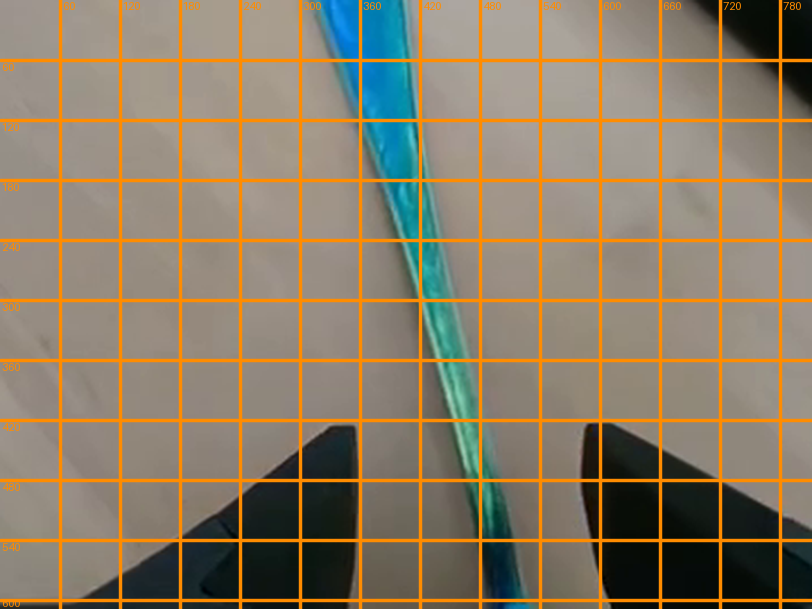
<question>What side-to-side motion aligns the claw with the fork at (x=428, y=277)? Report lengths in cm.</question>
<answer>left by 0.5</answer>
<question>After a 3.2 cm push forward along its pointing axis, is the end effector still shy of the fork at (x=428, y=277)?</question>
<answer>no</answer>
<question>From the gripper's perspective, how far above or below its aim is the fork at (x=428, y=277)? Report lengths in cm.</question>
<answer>up by 2.1</answer>
